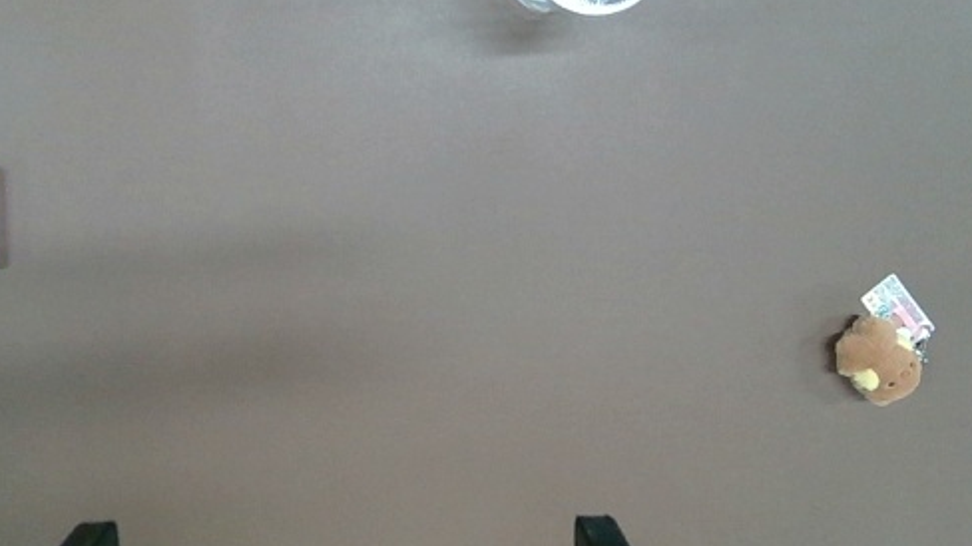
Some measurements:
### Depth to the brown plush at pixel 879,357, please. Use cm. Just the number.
66.4

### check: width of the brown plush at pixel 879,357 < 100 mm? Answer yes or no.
Yes

